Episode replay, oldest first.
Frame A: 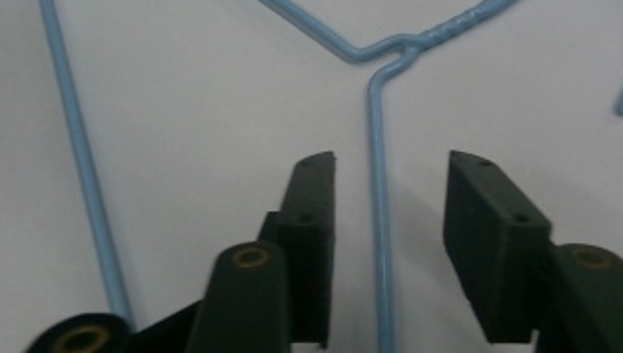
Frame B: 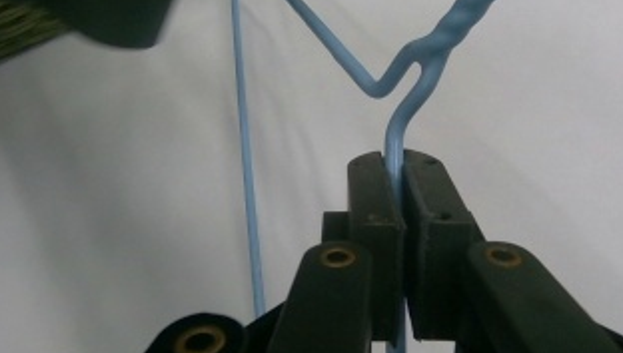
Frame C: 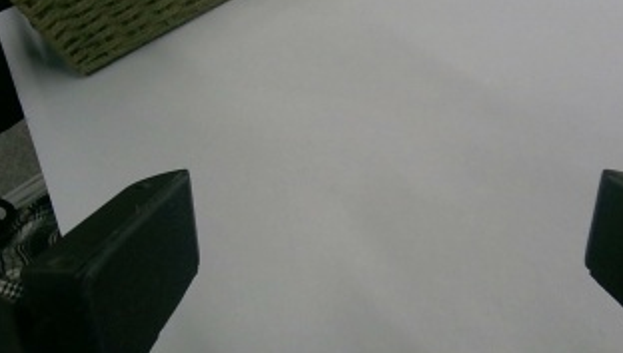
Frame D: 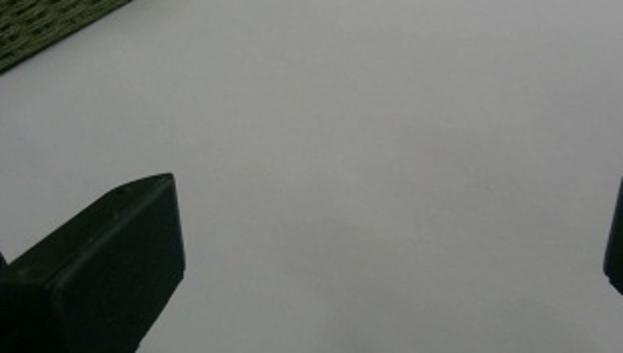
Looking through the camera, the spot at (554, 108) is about 249 millimeters away.
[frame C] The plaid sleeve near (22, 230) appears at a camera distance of 411 millimeters.
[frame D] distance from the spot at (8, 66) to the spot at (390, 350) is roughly 394 millimeters
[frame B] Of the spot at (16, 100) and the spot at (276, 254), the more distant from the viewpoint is the spot at (16, 100).
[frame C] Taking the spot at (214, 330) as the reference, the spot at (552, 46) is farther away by 46 millimeters.
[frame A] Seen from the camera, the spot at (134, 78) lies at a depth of 165 millimeters.
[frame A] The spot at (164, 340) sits 68 millimeters from the camera.
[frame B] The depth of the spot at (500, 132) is 235 millimeters.
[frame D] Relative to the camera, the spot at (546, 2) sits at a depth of 308 millimeters.
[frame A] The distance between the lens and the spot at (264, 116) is 150 millimeters.
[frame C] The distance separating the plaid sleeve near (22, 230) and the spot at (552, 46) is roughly 461 millimeters.
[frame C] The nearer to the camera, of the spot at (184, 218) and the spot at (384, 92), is the spot at (184, 218).
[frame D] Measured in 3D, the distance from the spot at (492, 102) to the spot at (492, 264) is 110 millimeters.
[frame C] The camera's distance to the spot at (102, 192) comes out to 307 millimeters.
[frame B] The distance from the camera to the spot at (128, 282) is 225 millimeters.
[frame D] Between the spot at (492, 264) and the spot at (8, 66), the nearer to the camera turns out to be the spot at (492, 264).
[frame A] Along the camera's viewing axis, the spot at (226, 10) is 167 millimeters out.
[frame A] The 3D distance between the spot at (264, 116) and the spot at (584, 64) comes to 108 millimeters.
